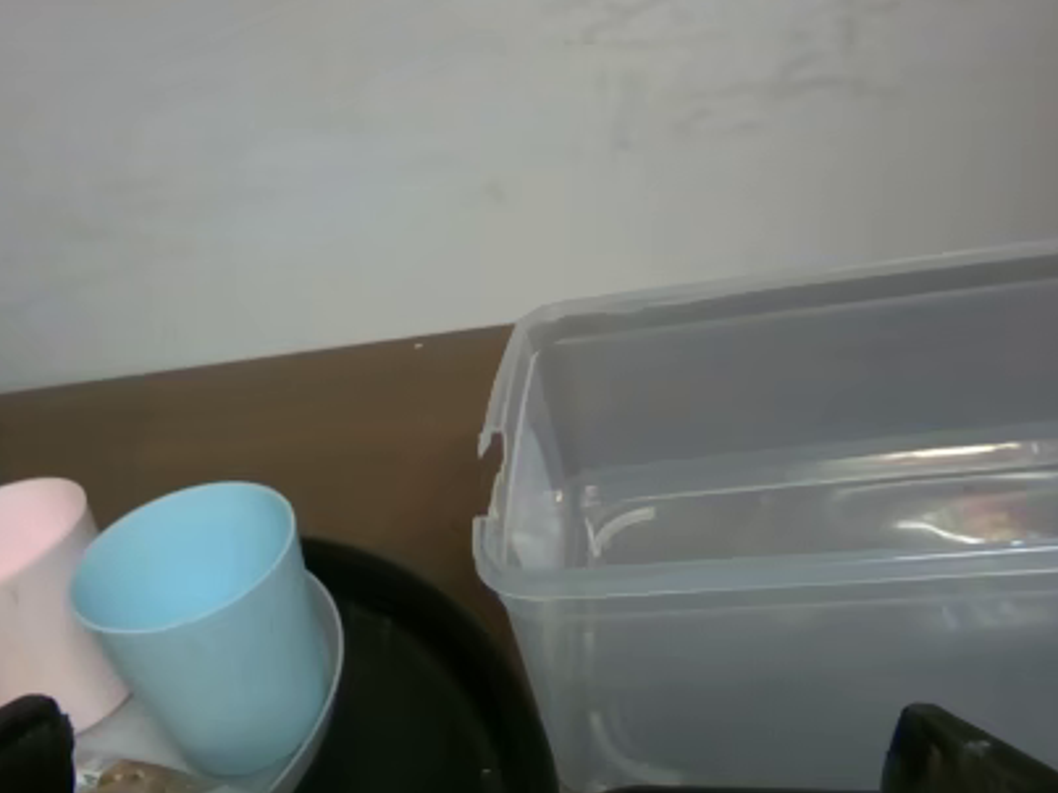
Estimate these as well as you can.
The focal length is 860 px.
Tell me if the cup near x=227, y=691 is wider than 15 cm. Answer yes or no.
No.

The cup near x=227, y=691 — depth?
The cup near x=227, y=691 sits about 272 mm away.

